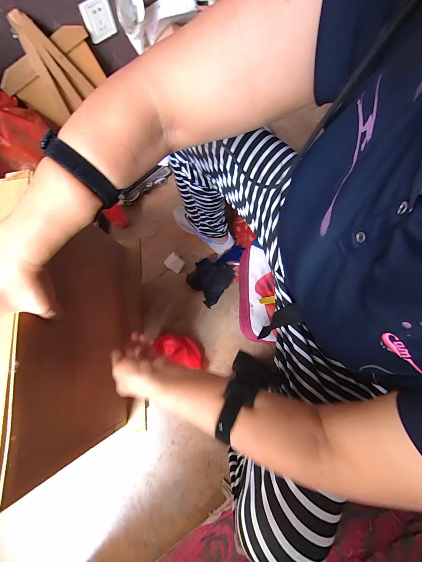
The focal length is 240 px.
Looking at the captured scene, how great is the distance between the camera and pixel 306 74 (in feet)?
0.622

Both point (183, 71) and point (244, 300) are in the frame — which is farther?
point (244, 300)

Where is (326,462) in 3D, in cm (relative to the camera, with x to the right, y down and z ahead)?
(10.5, 16.6, 22.0)

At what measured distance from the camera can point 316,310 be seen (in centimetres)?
27.8

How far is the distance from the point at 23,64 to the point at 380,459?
3.508 ft

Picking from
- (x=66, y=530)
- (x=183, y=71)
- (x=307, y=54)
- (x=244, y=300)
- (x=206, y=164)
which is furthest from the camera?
(x=66, y=530)

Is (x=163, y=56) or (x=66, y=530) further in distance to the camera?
(x=66, y=530)

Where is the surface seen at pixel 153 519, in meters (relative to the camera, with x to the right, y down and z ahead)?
(-0.158, 0.659, 0.668)

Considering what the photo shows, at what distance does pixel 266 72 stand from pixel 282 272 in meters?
0.287

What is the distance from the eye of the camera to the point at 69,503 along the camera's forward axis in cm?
78.1

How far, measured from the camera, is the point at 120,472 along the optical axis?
89.1 cm

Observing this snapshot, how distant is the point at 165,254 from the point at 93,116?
669 mm

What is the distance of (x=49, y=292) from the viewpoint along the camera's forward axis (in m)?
0.279

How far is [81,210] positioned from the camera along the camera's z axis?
0.790 ft

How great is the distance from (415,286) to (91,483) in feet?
3.655

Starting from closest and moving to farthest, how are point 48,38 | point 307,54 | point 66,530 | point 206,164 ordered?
point 307,54 → point 206,164 → point 48,38 → point 66,530

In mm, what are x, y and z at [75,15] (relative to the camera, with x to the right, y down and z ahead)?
(-446, -873, 791)

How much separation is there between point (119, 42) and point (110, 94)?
92.1cm

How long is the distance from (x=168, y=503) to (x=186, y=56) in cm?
94.0

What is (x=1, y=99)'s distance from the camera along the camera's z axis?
63.2 centimetres

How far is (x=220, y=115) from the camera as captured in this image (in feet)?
0.731

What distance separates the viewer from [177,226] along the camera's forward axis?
93.0 centimetres

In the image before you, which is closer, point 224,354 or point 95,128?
point 95,128
